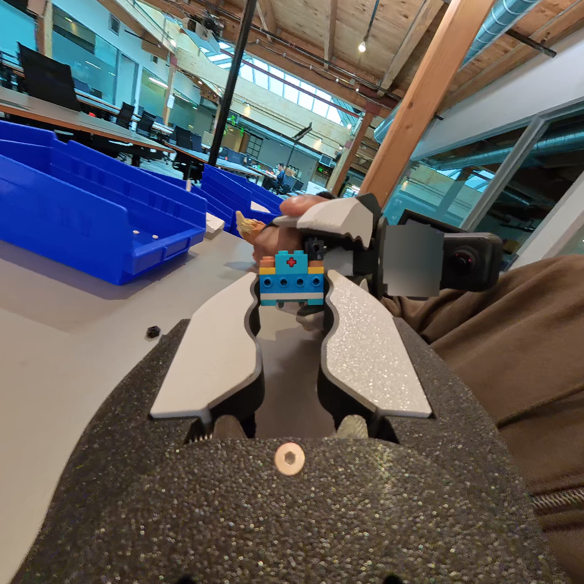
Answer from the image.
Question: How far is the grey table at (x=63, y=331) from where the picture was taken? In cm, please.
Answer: approximately 22.1 centimetres

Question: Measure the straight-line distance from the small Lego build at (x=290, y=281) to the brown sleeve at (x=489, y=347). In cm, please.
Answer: approximately 24.5 centimetres

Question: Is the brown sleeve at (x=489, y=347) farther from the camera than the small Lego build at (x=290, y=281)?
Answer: yes

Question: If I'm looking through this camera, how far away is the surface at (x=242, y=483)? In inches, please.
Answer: approximately 1.8 inches

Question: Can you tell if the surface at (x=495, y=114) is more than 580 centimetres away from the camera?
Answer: no

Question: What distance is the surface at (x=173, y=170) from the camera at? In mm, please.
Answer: approximately 4508 millimetres

